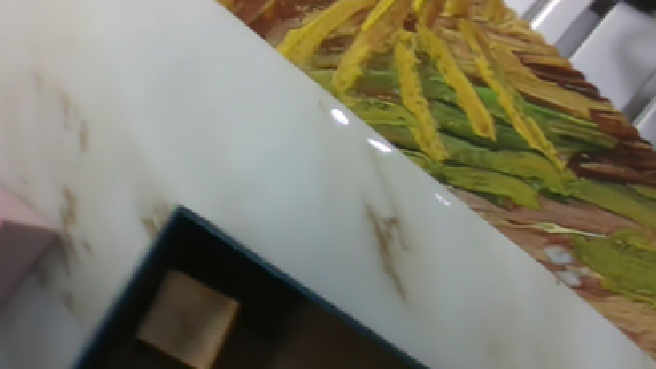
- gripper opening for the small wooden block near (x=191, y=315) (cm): 3
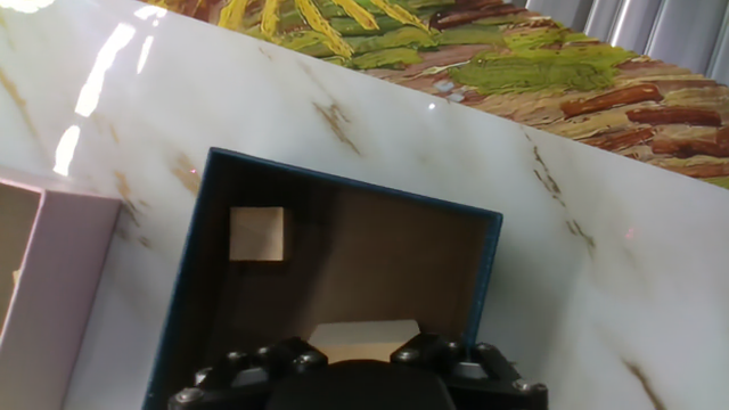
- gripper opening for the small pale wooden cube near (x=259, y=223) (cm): 3
